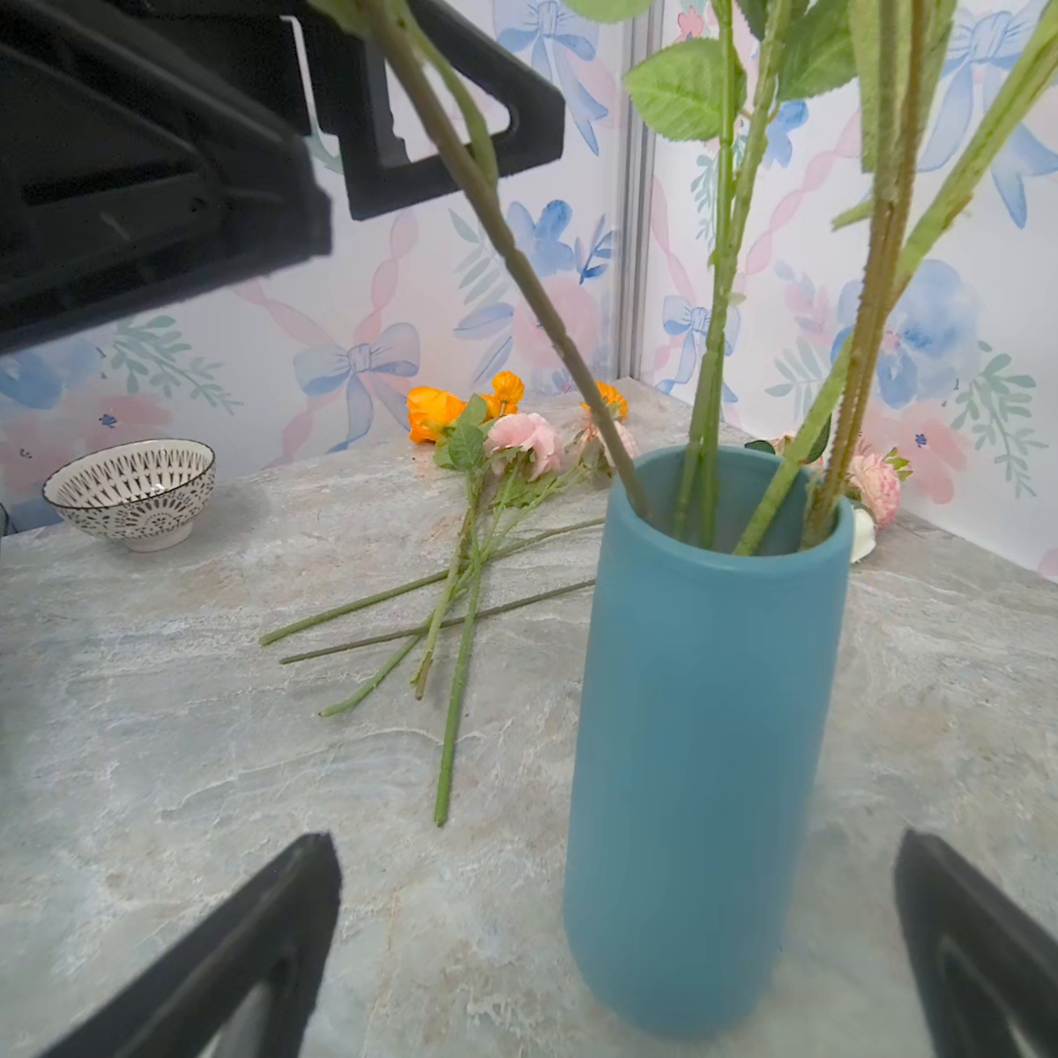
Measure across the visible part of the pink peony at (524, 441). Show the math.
Actual size ≈ 7.2 cm
Edges: (495, 422), (559, 463)
Size in pixels = √((559 - 495)² + (463 - 422)²) = 76 px
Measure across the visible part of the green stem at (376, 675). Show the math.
Actual size ≈ 7.6 cm
Edges: (330, 716), (421, 637)
Size in pixels = √((421 - 330)² + (716 - 637)²) = 121 px
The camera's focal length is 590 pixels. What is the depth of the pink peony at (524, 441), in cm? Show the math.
Depth = focal length · actual size / size in pixels = 590 · 7.2 / 76 = 55.9 cm
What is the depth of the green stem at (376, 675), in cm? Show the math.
Depth = focal length · actual size / size in pixels = 590 · 7.6 / 121 = 37.1 cm
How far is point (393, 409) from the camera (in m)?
0.733
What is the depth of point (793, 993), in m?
0.263
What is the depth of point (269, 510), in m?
0.554
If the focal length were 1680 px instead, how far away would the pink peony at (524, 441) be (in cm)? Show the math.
Depth = focal length · actual size / size in pixels = 1680 · 7.2 / 76 = 159.2 cm
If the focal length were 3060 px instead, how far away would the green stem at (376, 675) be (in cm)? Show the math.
Depth = focal length · actual size / size in pixels = 3060 · 7.6 / 121 = 192.2 cm
